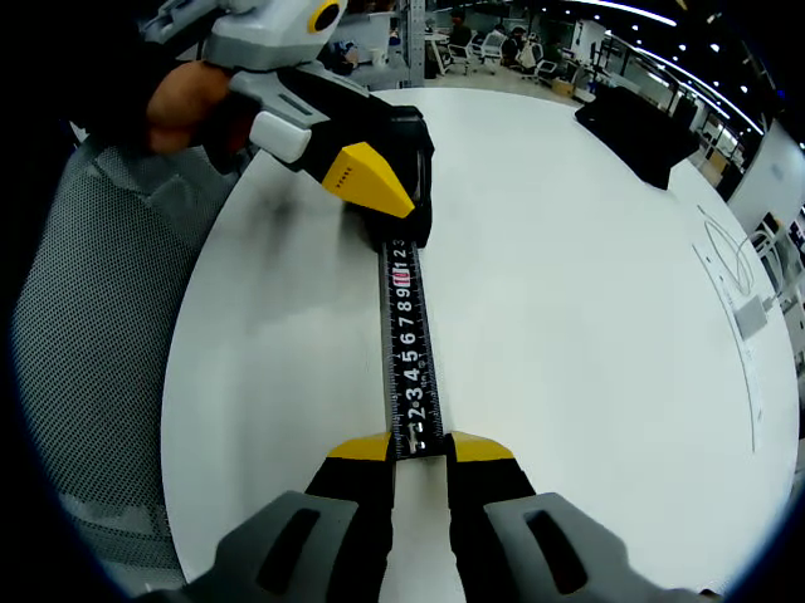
Before I do anything, I need to know how wide the tape measure is. In millimetres, please.

approx. 23 mm

